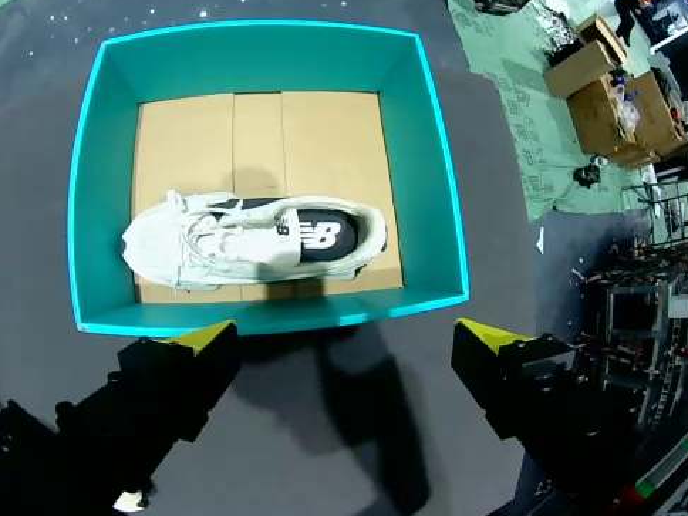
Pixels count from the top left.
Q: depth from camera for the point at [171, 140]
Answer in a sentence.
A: The camera is separated from the point at [171, 140] by 32.6 cm.
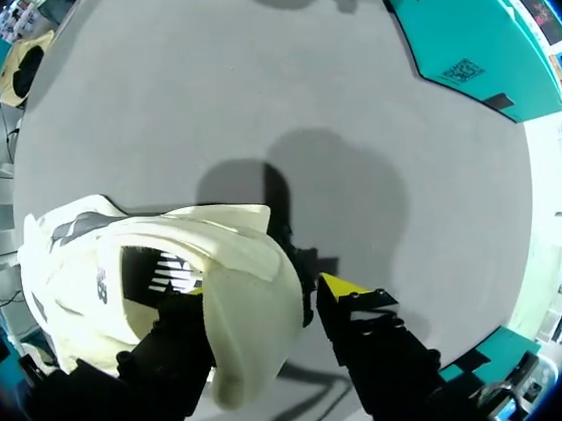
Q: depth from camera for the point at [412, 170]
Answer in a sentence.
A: The camera is separated from the point at [412, 170] by 16.4 cm.
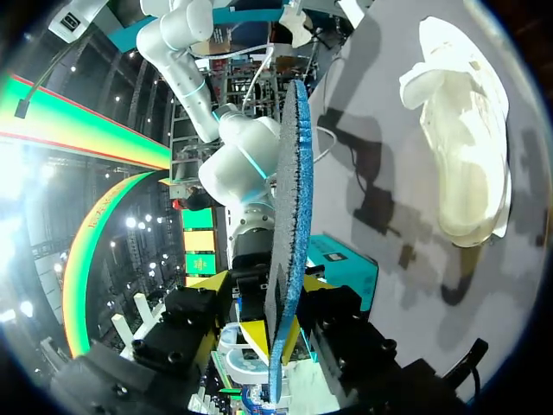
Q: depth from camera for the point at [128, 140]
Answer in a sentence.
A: The camera is separated from the point at [128, 140] by 336.6 cm.
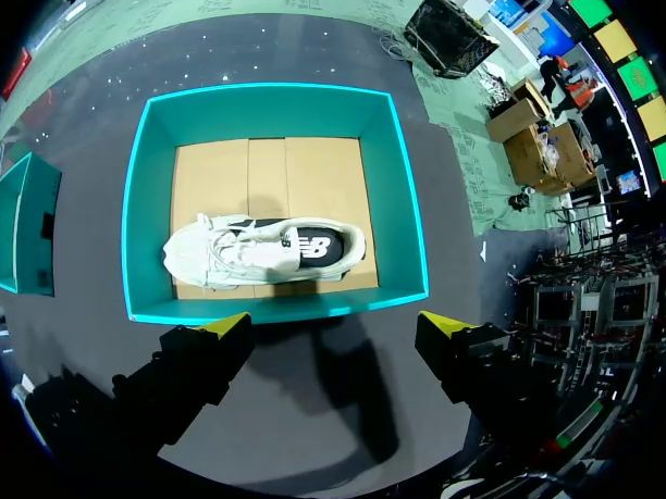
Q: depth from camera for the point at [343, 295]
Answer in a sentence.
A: The camera is separated from the point at [343, 295] by 33.5 cm.
